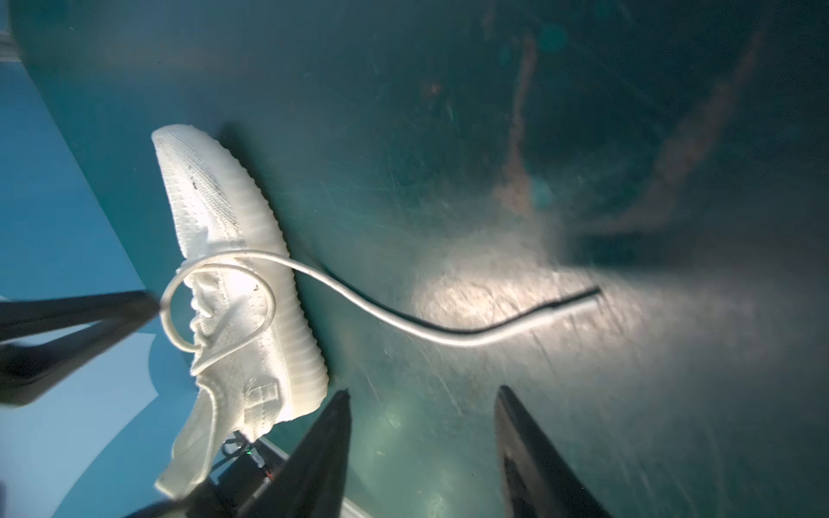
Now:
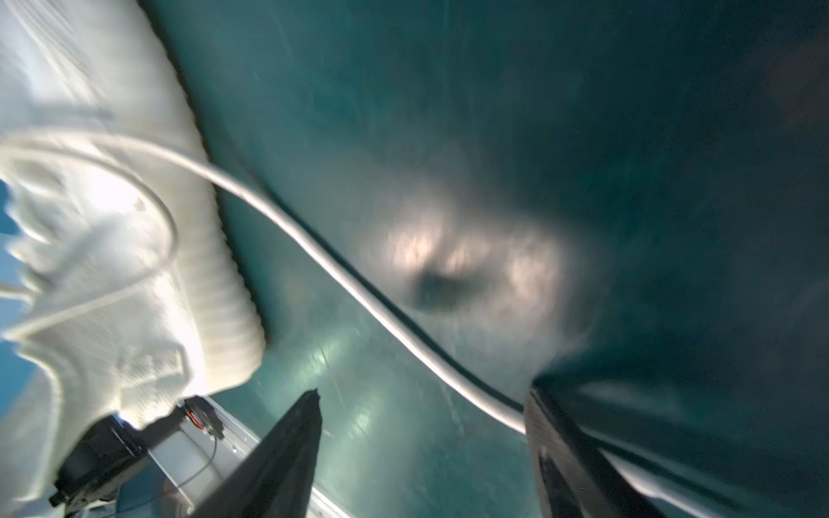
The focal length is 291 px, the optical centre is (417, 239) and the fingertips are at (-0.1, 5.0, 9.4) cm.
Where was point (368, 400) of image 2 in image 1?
[397, 405]
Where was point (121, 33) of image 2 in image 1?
[250, 201]
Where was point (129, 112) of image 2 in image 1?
[252, 239]
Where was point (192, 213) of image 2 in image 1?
[282, 289]
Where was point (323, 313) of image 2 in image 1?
[363, 344]
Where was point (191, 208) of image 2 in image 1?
[281, 286]
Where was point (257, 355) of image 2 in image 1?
[323, 386]
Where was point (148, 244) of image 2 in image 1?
[259, 312]
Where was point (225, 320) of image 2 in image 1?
[302, 359]
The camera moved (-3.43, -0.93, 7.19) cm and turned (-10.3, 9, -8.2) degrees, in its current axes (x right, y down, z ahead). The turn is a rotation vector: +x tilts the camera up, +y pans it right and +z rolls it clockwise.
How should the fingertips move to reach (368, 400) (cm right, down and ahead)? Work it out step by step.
In image 1: (397, 405)
Lens distortion: small
Without the rotation = (397, 405) rotated by (10.3, -9, 8.2) degrees = (335, 338)
Parallax in y = 338 - 400 = -62 px
Pixels from centre = 338 - 239 = 99 px
Depth = (focal length · move down - pixels from centre · move ahead) / parallax = (291 · (-0.93) - 99 · 7.19) / (-62) = (-270.63 - 711.81) / (-62) = -982.44 / (-62) = 15.8 cm
Right of the camera ≈ -2.7 cm
Down from the camera ≈ 8.2 cm
From the fingertips = (right, down, depth) - fingertips = (-2.7, 8.2, 15.8) - (-0.1, 5.0, 9.4) = (-2.6, 3.2, 6.4) cm
Between the fingers? no
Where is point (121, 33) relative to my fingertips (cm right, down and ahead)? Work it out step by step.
In image 1: (250, 201)
Lens distortion: small, but non-square pixels can throw off triangulation
Estimated depth ≈ 10.6 cm
Right of the camera ≈ -10.9 cm
Down from the camera ≈ -7.0 cm
From the fingertips = (right, down, depth) - fingertips = (-10.9, -7.0, 10.6) - (-0.1, 5.0, 9.4) = (-10.8, -12.0, 1.2) cm
Between the fingers? no
